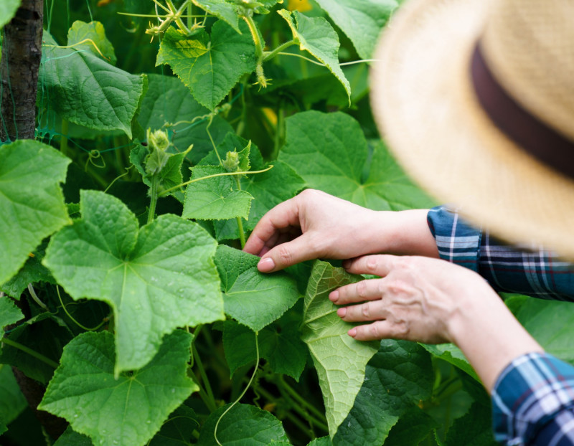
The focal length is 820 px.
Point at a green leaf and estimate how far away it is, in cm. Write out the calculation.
Location: (137, 272)
Edge pixels: (65, 228), (216, 320)
Apparent size = sqrt((216 - 65)**2 + (320 - 228)**2) = 177 px
Physical size ~ 16.0 cm
Depth = focal length * physical size / apparent size = 820 * 16.0 / 177 = 74.1 cm
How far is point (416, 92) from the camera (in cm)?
70.9
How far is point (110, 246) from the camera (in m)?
0.757
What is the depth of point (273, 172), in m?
0.976
